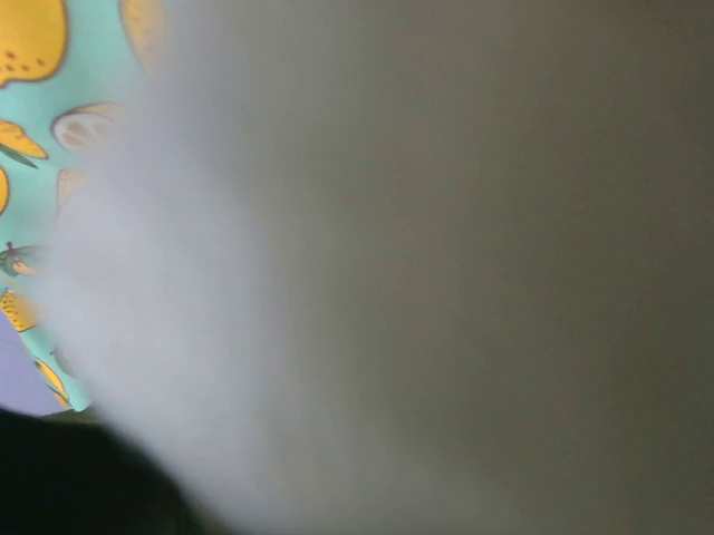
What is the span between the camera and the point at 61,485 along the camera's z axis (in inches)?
1.47
